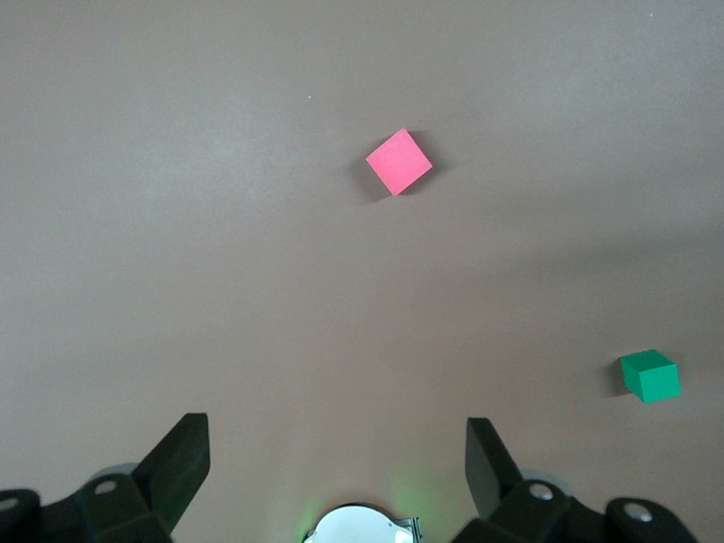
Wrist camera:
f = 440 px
To fit around the pink cube at pixel (398,161), the fingers should spread 6 cm.
Relative to the camera, the pink cube at pixel (398,161) sits at a depth of 54 cm.
